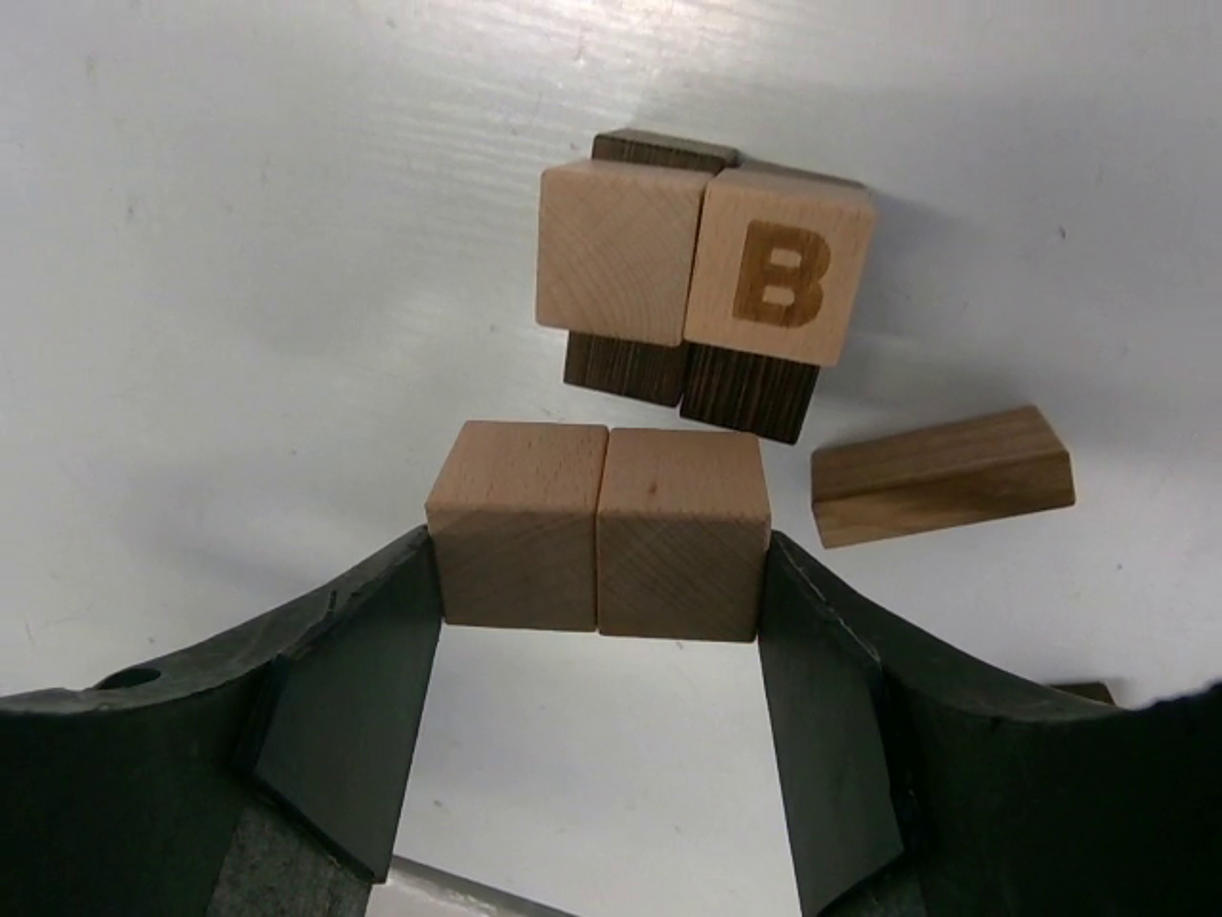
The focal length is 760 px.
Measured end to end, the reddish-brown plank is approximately 5.9 cm.
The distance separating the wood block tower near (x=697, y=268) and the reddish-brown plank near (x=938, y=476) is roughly 8.4 cm.
